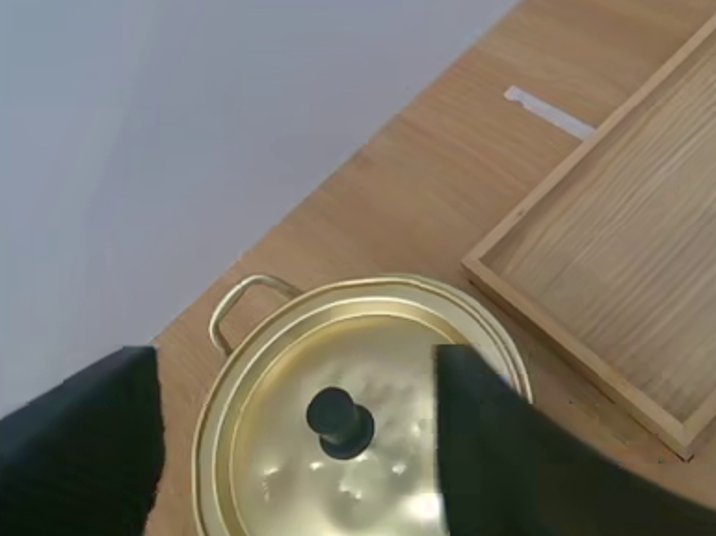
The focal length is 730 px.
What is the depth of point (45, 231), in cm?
41.9
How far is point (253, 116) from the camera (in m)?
0.473
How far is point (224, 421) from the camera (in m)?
0.372
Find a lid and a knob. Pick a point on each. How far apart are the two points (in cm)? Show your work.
Lid: at (365, 509), depth ≈ 32.3 cm
Knob: at (339, 419), depth ≈ 32.5 cm
Offset in the image plane ≈ 4.1 cm
Depth offset = 32.5 - 32.3 = 0.2 cm
Distance = √(offset in the image plane² + depth offset²) = √(4.1² + 0.2²) = 4.1 cm
